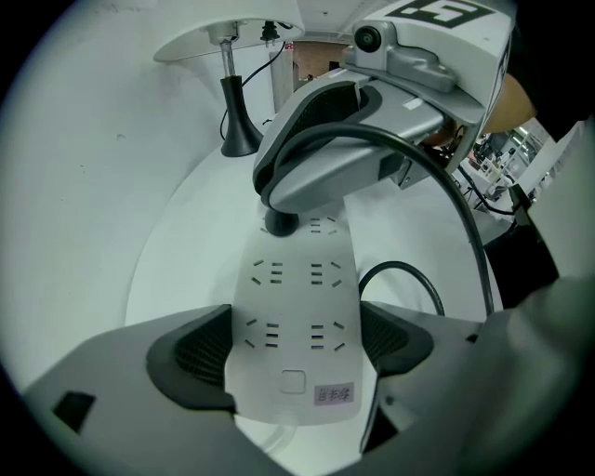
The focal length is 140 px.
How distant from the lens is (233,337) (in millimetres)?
67

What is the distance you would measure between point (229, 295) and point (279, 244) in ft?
0.216

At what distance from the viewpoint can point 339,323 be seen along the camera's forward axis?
8.4 centimetres

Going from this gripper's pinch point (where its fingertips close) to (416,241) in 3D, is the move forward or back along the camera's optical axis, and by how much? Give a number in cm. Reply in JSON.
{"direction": "forward", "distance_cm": 3.3}

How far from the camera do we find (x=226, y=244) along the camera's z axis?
139 millimetres

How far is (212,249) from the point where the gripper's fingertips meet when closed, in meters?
0.111

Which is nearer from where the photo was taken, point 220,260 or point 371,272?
point 371,272

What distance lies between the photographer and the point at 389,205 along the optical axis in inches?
6.65

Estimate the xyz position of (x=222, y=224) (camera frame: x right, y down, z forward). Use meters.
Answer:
(-0.088, -0.017, 0.151)

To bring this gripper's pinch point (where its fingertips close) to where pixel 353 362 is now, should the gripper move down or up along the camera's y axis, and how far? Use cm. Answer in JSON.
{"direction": "down", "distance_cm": 1.9}

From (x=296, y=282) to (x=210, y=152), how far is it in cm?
31.9

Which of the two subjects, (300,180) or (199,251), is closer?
(300,180)

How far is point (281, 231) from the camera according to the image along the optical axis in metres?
0.109

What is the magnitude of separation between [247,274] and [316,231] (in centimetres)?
6.4

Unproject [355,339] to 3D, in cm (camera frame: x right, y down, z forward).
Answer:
(3.8, 6.7, 7.8)

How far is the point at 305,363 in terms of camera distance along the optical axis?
7.1 centimetres

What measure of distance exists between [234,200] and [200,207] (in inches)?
2.00

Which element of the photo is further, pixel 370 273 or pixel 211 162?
pixel 211 162

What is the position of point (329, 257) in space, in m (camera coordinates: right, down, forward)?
(0.024, 0.014, 0.106)

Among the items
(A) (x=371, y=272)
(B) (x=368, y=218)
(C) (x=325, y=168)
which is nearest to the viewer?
(C) (x=325, y=168)

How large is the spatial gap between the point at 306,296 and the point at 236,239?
0.095 meters

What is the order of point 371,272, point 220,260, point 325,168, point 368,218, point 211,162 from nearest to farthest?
point 325,168 → point 371,272 → point 220,260 → point 368,218 → point 211,162

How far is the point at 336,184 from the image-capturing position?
8.0 centimetres

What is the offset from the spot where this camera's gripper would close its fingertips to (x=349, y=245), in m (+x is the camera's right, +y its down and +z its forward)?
(0.033, -0.048, 0.001)

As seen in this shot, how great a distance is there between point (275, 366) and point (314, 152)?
0.443 ft

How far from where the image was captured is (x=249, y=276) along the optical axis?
0.099 meters

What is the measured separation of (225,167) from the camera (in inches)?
8.20
